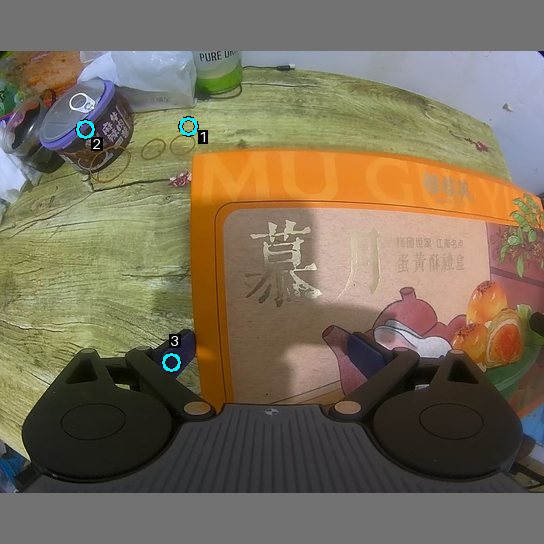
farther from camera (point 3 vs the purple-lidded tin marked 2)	The purple-lidded tin marked 2.
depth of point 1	24.5cm.
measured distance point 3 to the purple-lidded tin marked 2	23.3cm.
